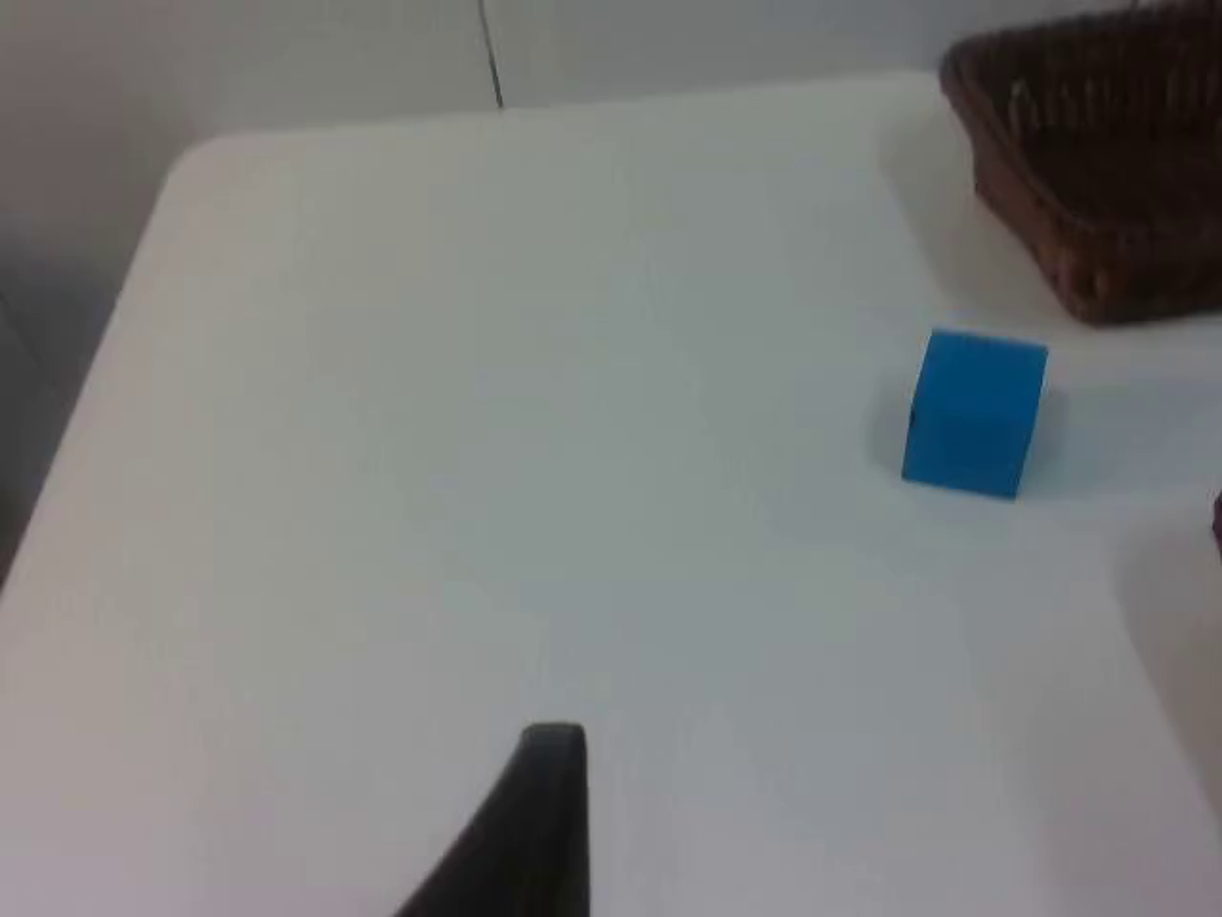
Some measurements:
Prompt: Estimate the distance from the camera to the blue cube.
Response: 50.0 cm

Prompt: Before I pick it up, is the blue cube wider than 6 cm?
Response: No

